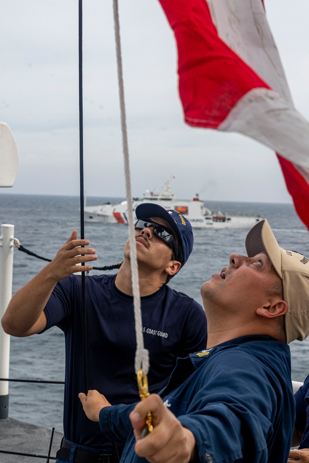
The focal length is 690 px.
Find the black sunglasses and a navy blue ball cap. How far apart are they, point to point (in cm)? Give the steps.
Black sunglasses: at (159, 233), depth ~ 226.1 cm
Navy blue ball cap: at (173, 223), depth ~ 225.7 cm
Offset across the image ~ 5.6 cm
Depth offset = 226.1 - 225.7 = 0.4 cm
Straight-line distance = sqrt(offset across the image**2 + depth offset**2) = sqrt(5.6**2 + 0.4**2) = 5.6 cm
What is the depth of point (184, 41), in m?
1.443
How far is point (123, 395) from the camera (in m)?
2.018
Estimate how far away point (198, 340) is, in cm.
213.0
